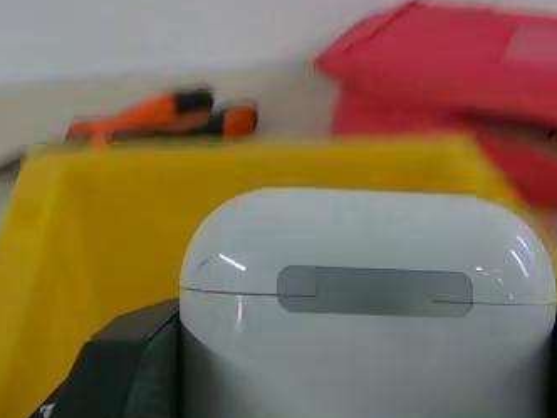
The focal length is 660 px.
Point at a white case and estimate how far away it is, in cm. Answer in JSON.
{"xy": [369, 328], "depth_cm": 8.5}
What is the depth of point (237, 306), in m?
0.086
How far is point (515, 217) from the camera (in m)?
0.090
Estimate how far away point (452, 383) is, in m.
0.085
